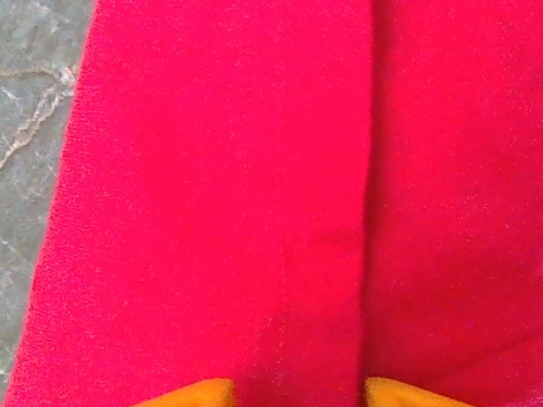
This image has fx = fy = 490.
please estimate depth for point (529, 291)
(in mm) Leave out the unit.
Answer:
80
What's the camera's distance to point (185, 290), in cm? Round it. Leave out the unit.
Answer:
10
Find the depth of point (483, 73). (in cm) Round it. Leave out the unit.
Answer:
8
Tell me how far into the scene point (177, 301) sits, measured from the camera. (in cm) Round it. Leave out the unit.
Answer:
10
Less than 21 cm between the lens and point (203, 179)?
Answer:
yes
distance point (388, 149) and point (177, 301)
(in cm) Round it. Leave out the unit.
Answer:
5
